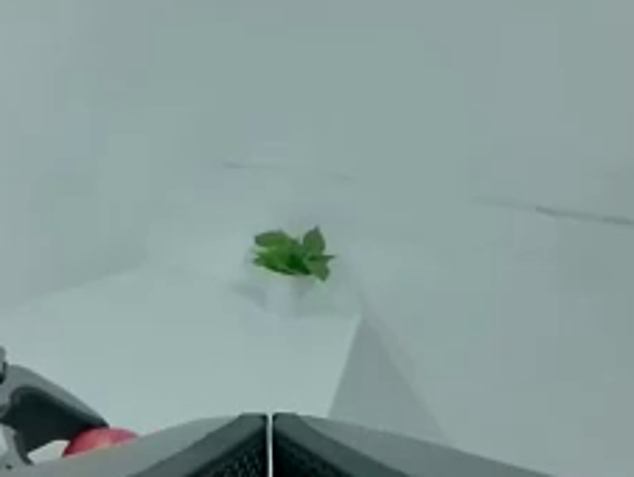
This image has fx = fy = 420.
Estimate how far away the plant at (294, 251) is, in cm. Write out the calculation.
Physical size ≈ 16.5 cm
Opposite edges: (257, 247), (332, 255)
Size in pixels = √((332 - 257)² + (255 - 247)²) = 75 px
Distance from the camera = focal length × physical size / size in pixels = 420 × 16.5 / 75 = 92.4 cm
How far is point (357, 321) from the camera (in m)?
0.927
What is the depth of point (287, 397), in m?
0.586
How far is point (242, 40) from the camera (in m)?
1.006
